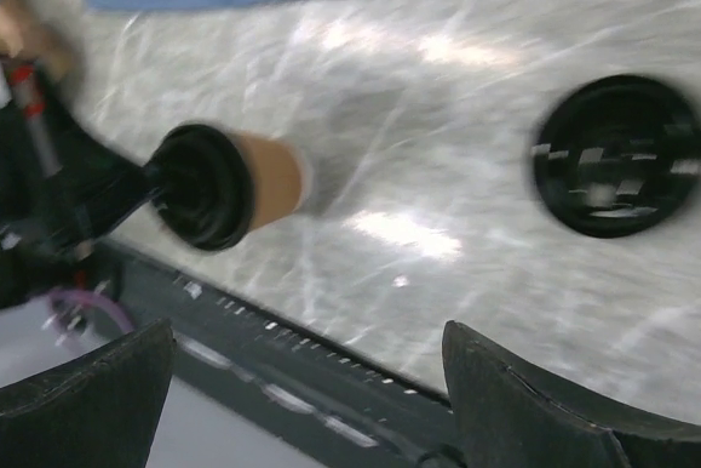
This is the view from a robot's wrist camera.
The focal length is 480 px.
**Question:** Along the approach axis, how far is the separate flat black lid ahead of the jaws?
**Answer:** Approx. 0.143 meters.

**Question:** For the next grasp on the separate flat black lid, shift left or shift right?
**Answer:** Right.

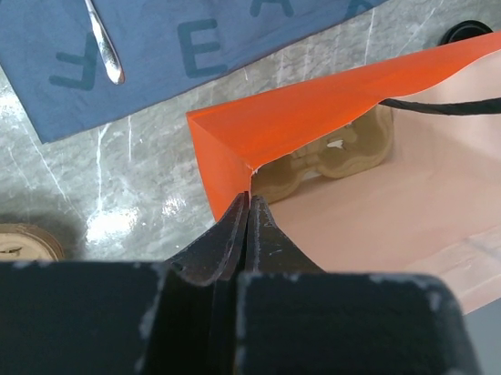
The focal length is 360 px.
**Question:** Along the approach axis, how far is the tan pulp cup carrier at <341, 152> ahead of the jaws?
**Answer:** Approx. 0.153 meters.

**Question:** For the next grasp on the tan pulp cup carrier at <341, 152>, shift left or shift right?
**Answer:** Right.

